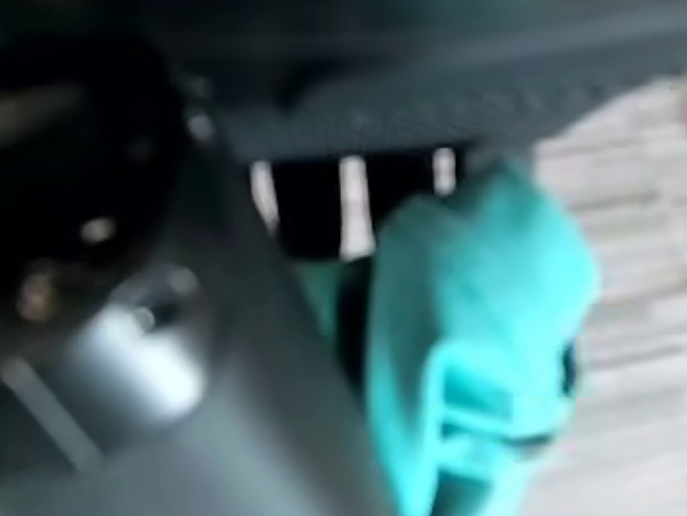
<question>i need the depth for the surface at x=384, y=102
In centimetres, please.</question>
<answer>Somewhere near 6.7 centimetres.</answer>
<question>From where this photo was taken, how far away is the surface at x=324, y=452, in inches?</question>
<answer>Its depth is about 3.0 inches.</answer>
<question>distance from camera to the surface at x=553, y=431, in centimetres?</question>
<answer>9.8 centimetres from the camera.</answer>
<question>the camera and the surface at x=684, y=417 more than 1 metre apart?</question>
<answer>no</answer>
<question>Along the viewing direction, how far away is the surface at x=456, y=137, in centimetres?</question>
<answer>Estimated at 7.9 centimetres.</answer>
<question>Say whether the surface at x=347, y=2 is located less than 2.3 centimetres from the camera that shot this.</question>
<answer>no</answer>
